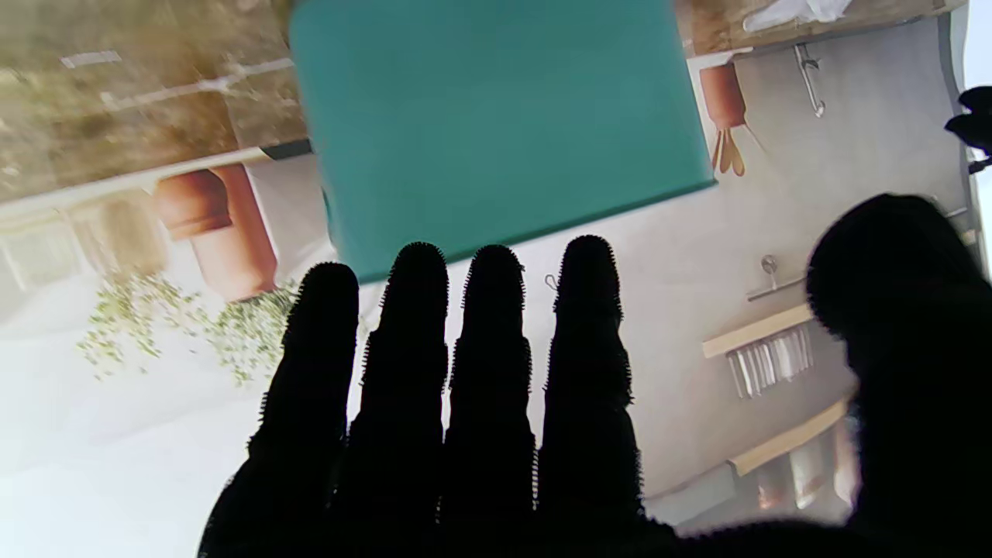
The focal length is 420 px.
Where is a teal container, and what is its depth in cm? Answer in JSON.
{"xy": [504, 125], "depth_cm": 21.4}
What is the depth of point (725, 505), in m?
0.719
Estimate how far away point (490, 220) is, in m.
0.209
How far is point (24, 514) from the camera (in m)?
0.473
